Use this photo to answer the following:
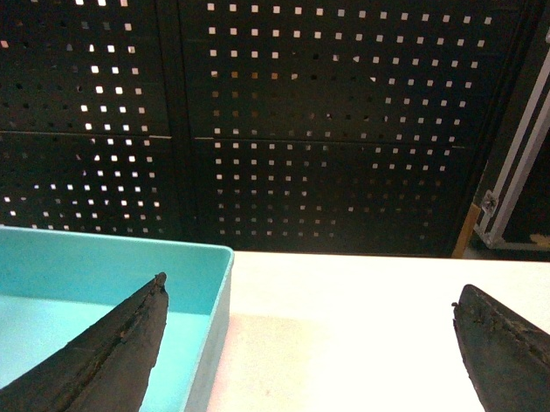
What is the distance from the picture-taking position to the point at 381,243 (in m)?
0.85

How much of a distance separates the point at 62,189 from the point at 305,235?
22.03 inches

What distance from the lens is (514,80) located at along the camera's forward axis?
59.5cm

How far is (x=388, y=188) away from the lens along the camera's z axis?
78.0cm

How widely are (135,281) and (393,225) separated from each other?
0.62 m

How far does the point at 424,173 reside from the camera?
0.76m

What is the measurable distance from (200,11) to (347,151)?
38.0 centimetres

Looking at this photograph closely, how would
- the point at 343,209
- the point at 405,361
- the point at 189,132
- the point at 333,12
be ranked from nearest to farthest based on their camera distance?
the point at 405,361 → the point at 333,12 → the point at 189,132 → the point at 343,209

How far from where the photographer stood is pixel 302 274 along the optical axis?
1.605ft

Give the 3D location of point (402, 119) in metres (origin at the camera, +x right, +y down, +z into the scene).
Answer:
(0.258, -0.176, 0.701)

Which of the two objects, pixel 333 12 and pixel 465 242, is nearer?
pixel 333 12

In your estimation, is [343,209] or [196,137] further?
[343,209]

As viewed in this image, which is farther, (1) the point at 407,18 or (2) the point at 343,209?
(2) the point at 343,209

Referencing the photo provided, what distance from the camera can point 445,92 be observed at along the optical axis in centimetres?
67.2

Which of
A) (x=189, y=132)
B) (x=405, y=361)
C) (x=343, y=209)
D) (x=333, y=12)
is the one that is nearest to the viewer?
(x=405, y=361)

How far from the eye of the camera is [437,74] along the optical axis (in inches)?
25.80

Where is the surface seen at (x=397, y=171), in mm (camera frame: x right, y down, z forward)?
(269, -76, 760)

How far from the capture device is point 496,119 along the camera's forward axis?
69.1 centimetres

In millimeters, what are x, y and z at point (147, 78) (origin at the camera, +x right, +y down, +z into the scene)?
(-237, -238, 657)

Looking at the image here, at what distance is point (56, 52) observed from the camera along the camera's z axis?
25.10 inches

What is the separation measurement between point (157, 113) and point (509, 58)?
0.67m

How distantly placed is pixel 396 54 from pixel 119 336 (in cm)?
69.0
